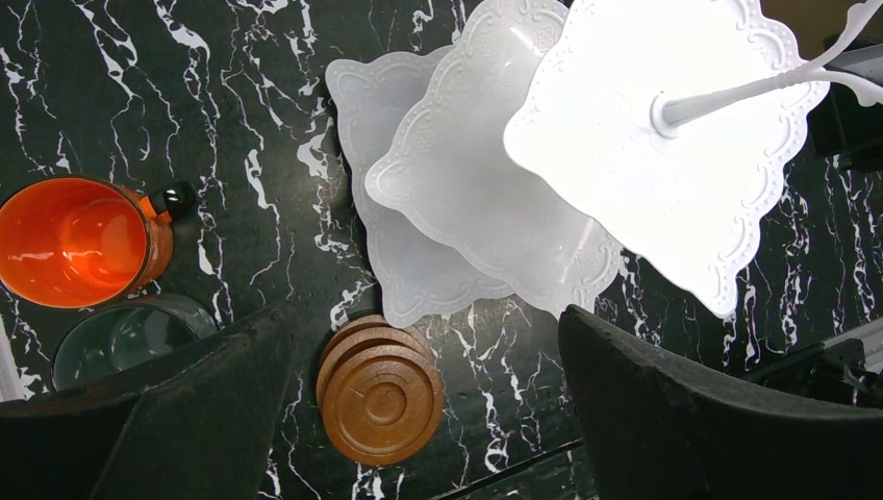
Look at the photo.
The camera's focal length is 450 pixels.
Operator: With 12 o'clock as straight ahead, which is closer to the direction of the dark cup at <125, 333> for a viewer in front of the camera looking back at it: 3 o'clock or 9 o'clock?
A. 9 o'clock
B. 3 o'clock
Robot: B.
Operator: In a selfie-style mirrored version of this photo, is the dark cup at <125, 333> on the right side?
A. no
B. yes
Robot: B.
